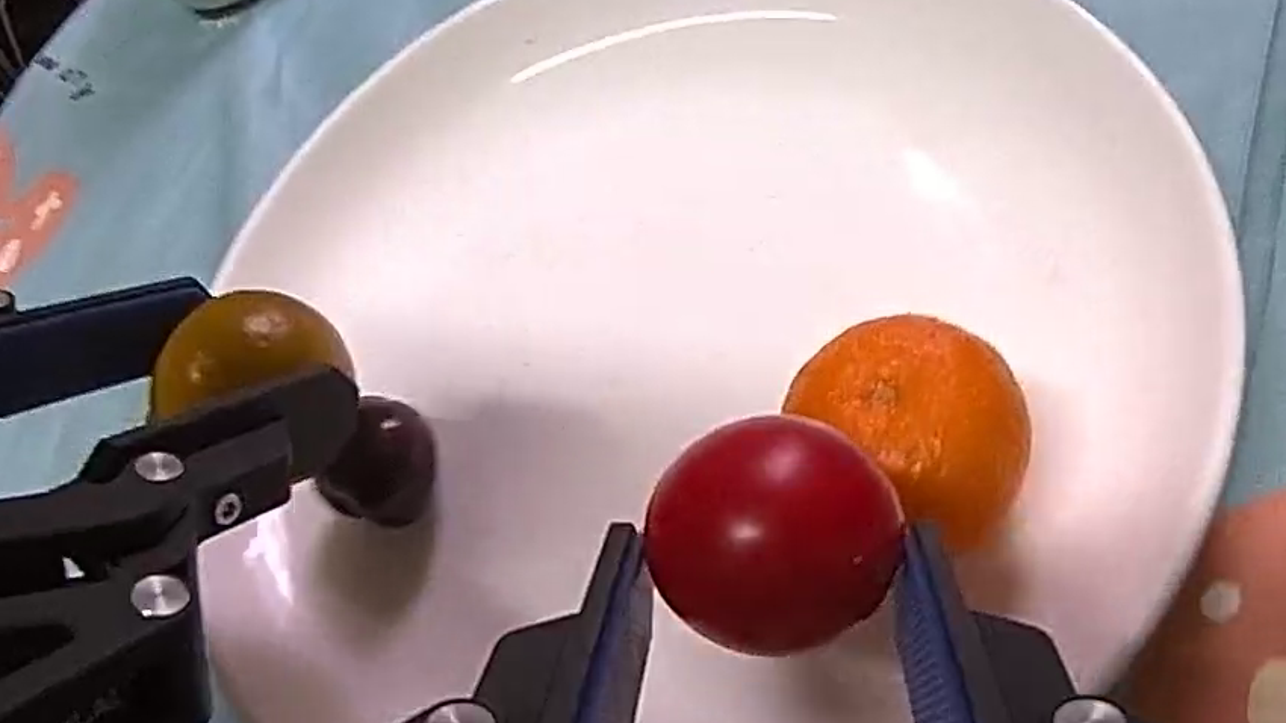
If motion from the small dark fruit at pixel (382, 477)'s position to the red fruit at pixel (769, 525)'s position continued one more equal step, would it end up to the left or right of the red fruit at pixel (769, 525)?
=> Right.
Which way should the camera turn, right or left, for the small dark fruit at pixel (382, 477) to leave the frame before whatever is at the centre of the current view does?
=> Right.
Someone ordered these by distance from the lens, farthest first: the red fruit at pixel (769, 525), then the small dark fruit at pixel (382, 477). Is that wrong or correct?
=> Wrong.
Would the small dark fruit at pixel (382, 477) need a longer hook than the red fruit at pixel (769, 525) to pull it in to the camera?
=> Yes.
